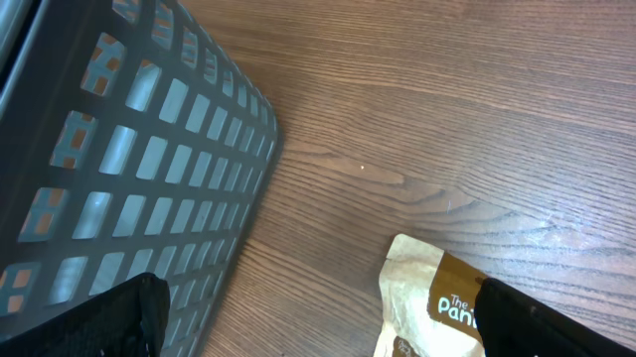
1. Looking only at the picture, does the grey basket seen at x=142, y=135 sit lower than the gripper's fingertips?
No
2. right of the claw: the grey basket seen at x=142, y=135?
No
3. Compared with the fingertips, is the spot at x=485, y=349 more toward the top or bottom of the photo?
Bottom
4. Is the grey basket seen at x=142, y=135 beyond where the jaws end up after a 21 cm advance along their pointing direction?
No
